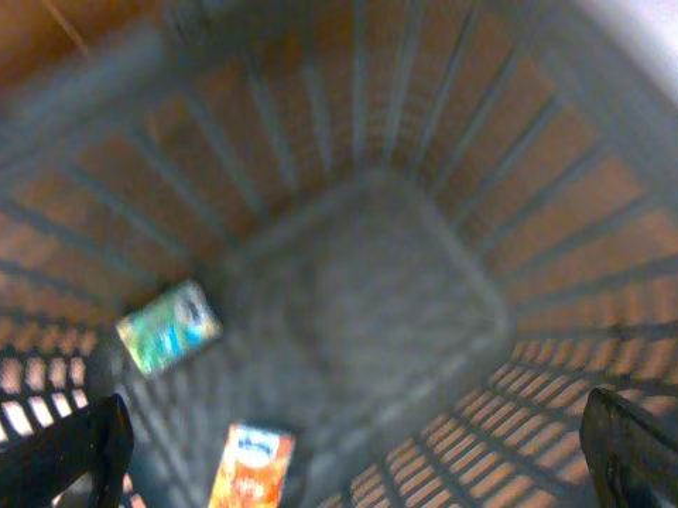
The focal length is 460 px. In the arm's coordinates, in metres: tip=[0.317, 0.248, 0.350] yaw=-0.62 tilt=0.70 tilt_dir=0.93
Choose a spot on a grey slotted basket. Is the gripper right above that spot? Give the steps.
Grey slotted basket: pixel (476, 242)
Spot straight below the gripper: (351, 381)
Error right in the image ~ 0.108 m
Error up in the image ~ 0.122 m
Image right, in the arm's axes = (cos(yaw), sin(yaw)) = (cos(-0.62), sin(-0.62)) = (0.814, -0.581)
Image up, in the arm's axes = (-sin(yaw), cos(yaw)) = (0.581, 0.814)
Move = error right * image right + error up * image up = 0.108 * (0.814, -0.581) + 0.122 * (0.581, 0.814) = (0.159, 0.037) m
Goal = tip + move = (0.317, 0.248) + (0.159, 0.037) = (0.476, 0.285) m
Length of the move = sqrt(0.159**2 + 0.037**2) = 0.163 m
Lined up (within 0.02 m)? 0.163 >= 0.02, so no
